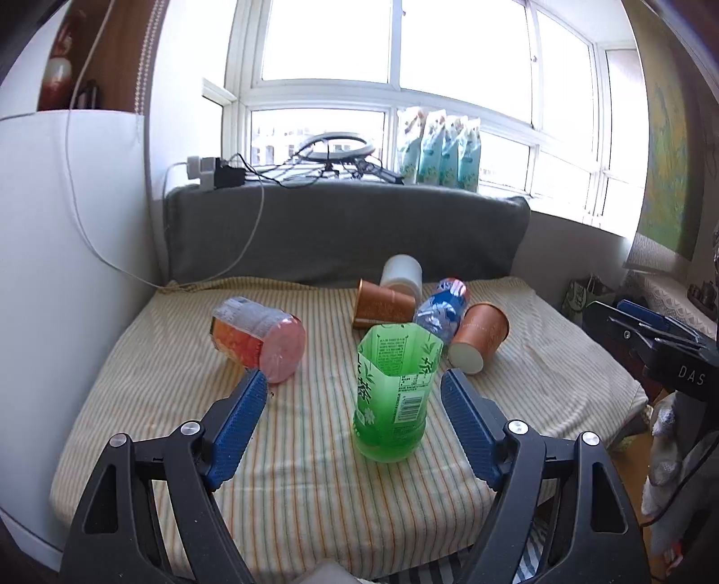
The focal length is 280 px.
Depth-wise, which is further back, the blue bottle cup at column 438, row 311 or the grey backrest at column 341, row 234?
grey backrest
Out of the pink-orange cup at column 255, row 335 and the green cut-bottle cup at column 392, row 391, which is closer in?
green cut-bottle cup
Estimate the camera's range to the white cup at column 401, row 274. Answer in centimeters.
43.4
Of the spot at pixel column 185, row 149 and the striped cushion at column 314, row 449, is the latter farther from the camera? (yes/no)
No.
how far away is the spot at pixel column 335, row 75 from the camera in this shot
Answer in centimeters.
96.4
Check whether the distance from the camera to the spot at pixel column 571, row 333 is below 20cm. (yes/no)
No.
